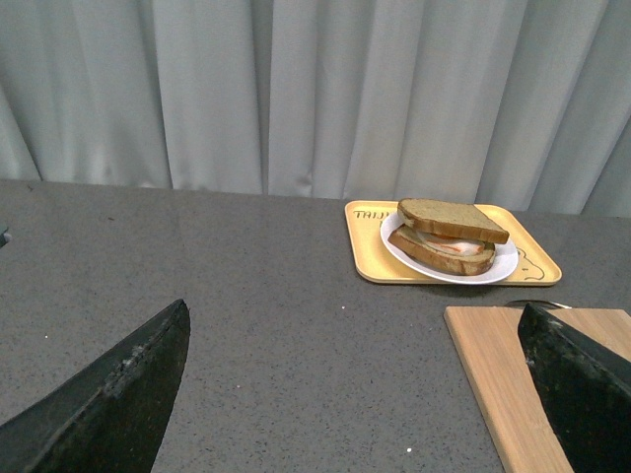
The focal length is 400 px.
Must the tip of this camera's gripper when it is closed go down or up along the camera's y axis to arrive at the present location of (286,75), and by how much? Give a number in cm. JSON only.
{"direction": "up", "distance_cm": 28.9}

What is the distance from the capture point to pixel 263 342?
1.462 ft

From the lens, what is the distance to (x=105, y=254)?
57.2cm

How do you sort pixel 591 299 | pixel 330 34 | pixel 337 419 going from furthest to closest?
pixel 330 34, pixel 591 299, pixel 337 419

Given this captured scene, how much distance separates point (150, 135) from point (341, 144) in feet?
1.133

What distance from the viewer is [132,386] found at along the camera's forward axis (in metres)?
0.073

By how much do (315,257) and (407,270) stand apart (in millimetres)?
138

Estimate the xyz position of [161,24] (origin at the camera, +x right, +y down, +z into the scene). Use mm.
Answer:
(-233, -331, 592)

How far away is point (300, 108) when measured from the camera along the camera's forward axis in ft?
2.171

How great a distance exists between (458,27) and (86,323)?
65.7 cm

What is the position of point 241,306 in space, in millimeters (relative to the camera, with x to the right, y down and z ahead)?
(-93, 81, 494)

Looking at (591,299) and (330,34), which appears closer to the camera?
(591,299)

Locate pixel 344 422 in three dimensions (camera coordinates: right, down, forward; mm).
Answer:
(27, 167, 365)

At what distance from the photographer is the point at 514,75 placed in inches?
25.64

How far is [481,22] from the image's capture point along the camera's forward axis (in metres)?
0.586

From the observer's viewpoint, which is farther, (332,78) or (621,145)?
(621,145)

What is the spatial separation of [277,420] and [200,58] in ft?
1.782

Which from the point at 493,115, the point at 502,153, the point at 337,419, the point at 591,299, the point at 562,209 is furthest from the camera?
the point at 562,209

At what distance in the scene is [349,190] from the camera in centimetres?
74.2

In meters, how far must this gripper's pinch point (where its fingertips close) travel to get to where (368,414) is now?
0.308

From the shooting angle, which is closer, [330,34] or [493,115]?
[330,34]

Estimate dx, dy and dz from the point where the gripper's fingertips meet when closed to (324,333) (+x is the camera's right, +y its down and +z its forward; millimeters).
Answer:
(3, 85, 361)

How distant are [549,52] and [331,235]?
1.484 ft

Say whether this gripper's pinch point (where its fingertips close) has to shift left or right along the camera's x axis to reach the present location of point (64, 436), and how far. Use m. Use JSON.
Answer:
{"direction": "left", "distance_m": 0.046}

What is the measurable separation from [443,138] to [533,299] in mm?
309

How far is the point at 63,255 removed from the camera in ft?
1.849

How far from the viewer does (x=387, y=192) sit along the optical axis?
74.2 centimetres
